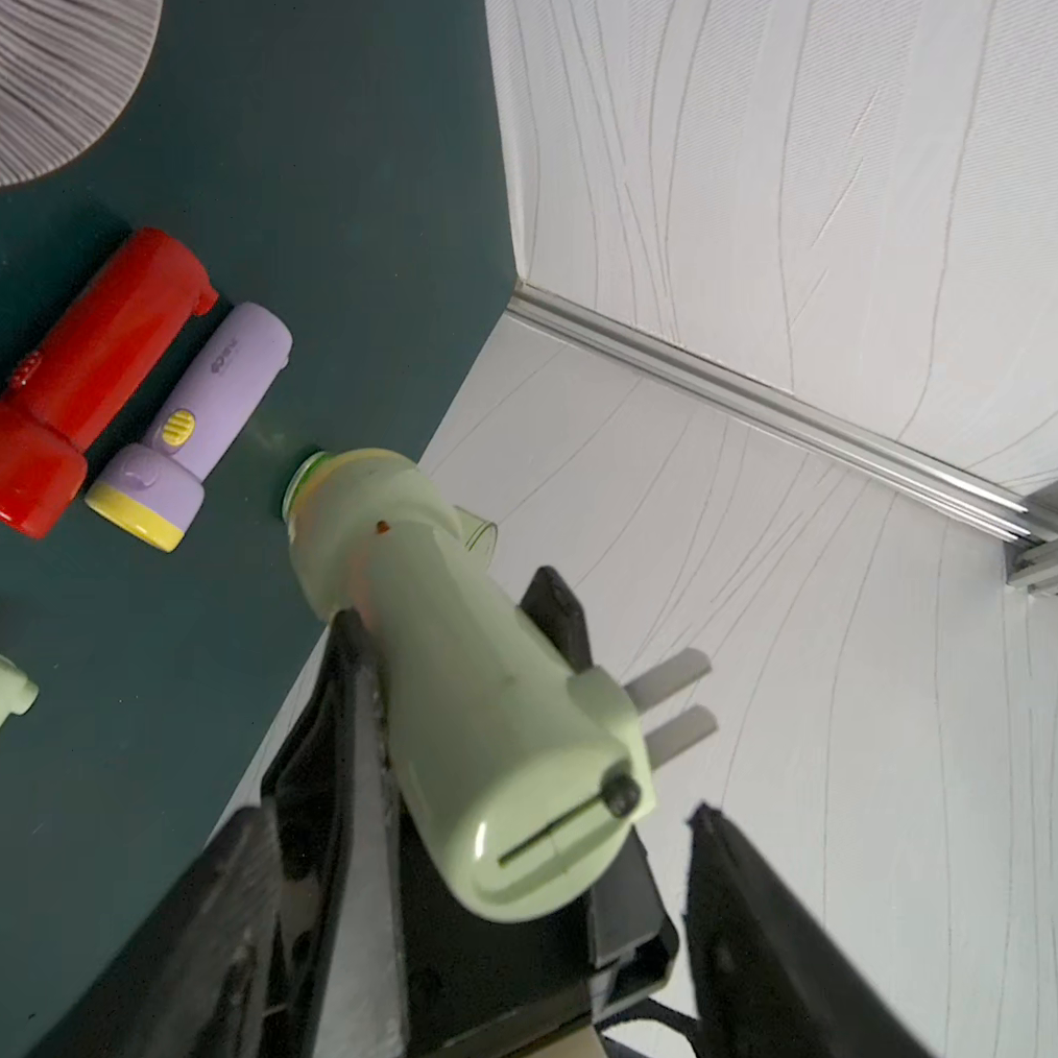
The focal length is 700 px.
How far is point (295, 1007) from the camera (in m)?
0.132
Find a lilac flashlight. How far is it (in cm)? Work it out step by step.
Pixel: (144, 490)
Endpoints: (126, 529), (259, 307)
Size in pixels = √((259 - 126)² + (529 - 307)²) = 259 px
Real size ≈ 11.8 cm
Depth = focal length × real size / size in pixels = 700 × 11.8 / 259 = 31.9 cm
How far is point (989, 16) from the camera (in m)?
0.346
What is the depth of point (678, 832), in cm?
62.1
